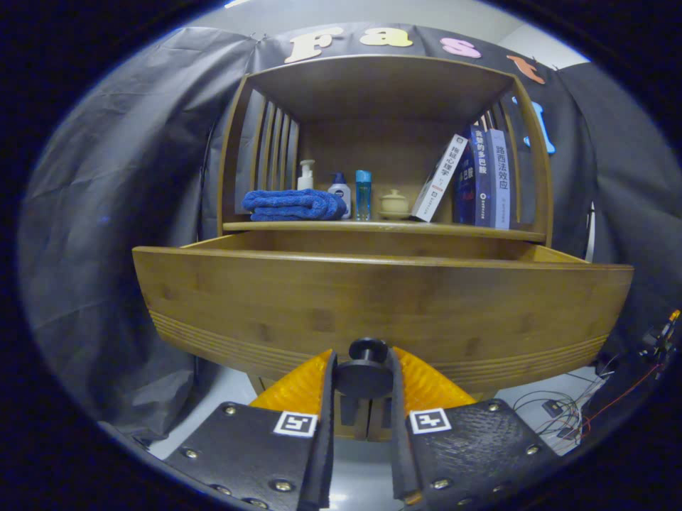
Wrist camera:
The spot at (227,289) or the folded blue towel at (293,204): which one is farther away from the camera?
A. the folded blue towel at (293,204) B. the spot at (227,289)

A

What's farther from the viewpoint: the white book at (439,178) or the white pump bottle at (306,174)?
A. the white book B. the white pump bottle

B

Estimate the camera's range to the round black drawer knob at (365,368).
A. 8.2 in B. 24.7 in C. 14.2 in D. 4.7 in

D

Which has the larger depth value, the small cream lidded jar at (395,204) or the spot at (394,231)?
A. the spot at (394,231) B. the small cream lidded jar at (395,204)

B

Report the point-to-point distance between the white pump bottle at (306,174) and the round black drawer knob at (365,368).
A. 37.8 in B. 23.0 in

B

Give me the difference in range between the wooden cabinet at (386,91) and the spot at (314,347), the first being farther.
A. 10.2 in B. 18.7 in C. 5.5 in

A

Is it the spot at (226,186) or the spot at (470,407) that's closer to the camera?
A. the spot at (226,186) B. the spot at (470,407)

B

